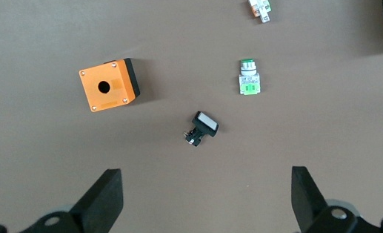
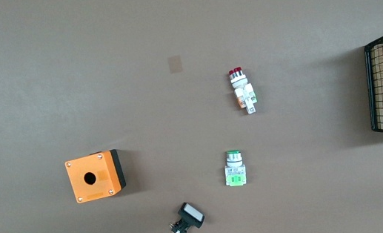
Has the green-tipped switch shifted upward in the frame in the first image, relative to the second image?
yes
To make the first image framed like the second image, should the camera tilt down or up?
up
